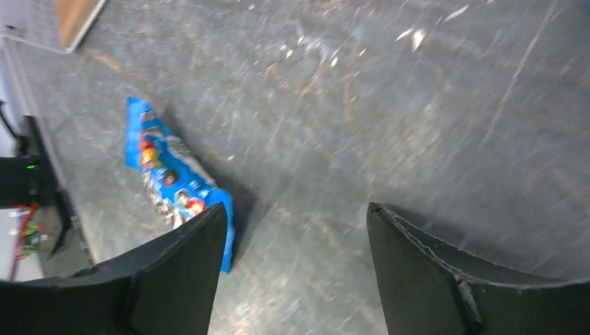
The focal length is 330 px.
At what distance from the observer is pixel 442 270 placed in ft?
0.239

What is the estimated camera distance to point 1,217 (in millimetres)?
534

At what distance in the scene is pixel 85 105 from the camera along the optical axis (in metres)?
0.353

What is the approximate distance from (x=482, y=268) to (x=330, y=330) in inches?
4.37

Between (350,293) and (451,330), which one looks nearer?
(451,330)

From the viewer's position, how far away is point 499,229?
0.122m

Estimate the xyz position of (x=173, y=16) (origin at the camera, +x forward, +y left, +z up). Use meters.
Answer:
(0.257, 0.095, 0.118)

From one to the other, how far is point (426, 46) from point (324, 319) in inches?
5.50

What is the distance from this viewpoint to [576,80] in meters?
0.110

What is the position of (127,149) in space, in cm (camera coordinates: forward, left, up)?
(26.6, 13.6, 1.4)

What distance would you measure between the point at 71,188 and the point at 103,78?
13.4 cm

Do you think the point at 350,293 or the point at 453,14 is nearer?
the point at 453,14

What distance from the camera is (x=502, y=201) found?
12.2cm

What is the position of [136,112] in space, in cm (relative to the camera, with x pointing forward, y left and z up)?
(24.6, 11.8, 4.1)

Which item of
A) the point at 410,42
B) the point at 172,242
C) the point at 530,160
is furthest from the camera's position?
the point at 410,42

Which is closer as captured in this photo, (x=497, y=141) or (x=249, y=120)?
(x=497, y=141)

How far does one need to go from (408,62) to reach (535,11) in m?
0.047

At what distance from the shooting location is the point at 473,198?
128 mm

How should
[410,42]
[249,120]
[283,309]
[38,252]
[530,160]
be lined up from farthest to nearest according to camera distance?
[38,252]
[249,120]
[283,309]
[410,42]
[530,160]

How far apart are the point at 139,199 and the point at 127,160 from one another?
0.035 m

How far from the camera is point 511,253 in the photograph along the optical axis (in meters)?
0.120

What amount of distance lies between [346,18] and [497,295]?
14.9cm

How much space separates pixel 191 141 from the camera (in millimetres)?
238
